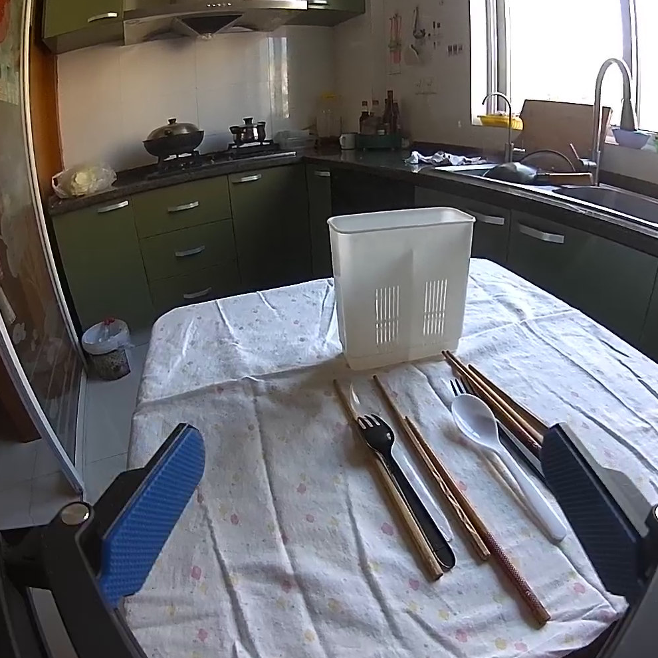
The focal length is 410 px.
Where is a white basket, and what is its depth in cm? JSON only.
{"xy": [399, 265], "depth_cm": 39.4}
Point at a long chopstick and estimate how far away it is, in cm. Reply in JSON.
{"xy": [414, 436], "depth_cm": 35.0}
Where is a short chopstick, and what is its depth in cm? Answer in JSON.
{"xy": [499, 553], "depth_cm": 23.7}
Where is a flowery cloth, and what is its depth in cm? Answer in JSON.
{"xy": [288, 613], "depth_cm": 20.4}
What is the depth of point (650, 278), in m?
0.67
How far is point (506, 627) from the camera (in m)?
0.19
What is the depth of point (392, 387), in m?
0.41
